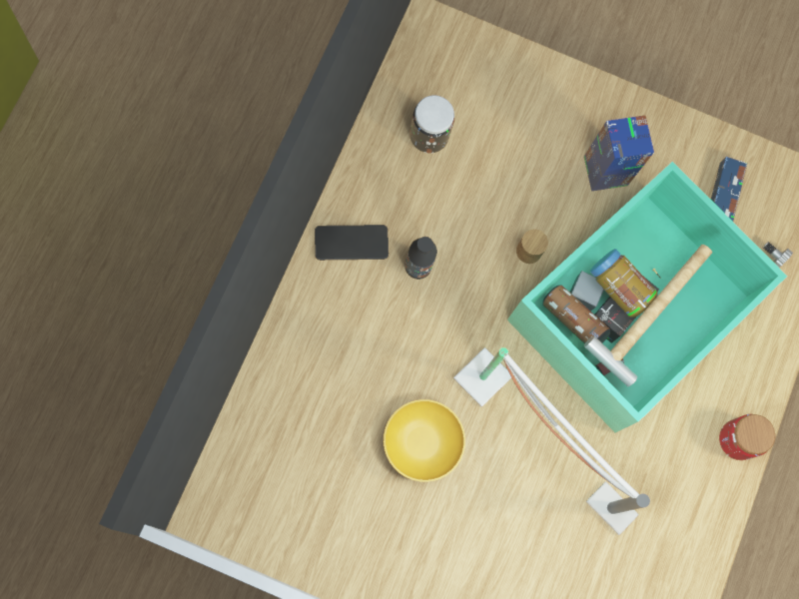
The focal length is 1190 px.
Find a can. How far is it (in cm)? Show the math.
Position in the image: (574, 314)
Edge pixels: (549, 293), (603, 342)
Span in the image = √((603 − 549)² + (342 − 293)²) = 73 px
True span ≈ 13.8 cm
Depth = focal length × true span / span in the image = 1190 × 13.8 / 73 = 225.0 cm
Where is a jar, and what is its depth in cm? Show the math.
Position in the image: (747, 436)
Edge pixels: (720, 446), (773, 428)
Span in the image = √((773 − 720)² + (446 − 428)²) = 56 px
True span ≈ 10.6 cm
Depth = focal length × true span / span in the image = 1190 × 10.6 / 56 = 225.2 cm
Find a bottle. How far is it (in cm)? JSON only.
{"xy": [420, 258], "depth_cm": 220.4}
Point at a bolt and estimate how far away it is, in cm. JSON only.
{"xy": [777, 254], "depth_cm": 235.4}
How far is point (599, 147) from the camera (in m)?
2.288
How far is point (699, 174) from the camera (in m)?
2.417
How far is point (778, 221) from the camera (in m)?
2.405
